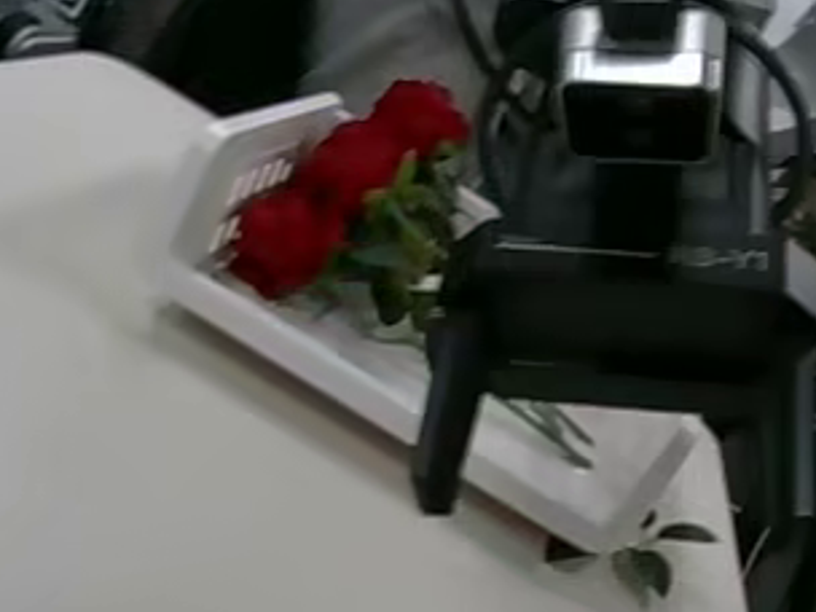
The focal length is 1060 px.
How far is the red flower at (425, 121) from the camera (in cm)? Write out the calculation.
True size ≈ 6.3 cm
Endpoints: (392, 85), (446, 144)
Size in pixels = √((446 - 392)² + (144 - 85)²) = 80 px
Depth = focal length · true size / size in pixels = 1060 · 6.3 / 80 = 83.5 cm
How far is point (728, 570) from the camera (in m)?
0.818
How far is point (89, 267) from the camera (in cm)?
67.1
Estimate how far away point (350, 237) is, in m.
0.770
